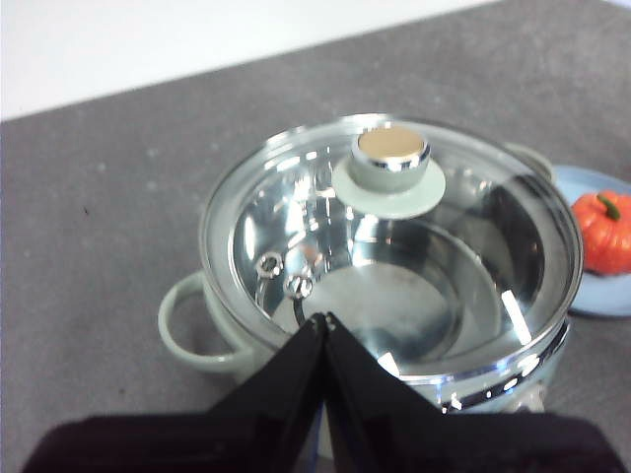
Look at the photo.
The vector from the pumpkin at <603, 232> to the lid at <297, 207> has a length of 0.267 m.
The lid at <297, 207> has a depth from the camera of 0.336 m.
Going straight from pixel <539, 379> to pixel <579, 129> covers 0.463 m.
The camera sees pixel <459, 168> at a depth of 0.321 m.
Of pixel <177, 181> and pixel <197, 353>, the one nearer the lens is pixel <197, 353>.
Seen from the camera, pixel <313, 282> lies at a depth of 0.313 m.
The distance from the camera to the pumpkin at <603, 232> comes out to 0.388 m.
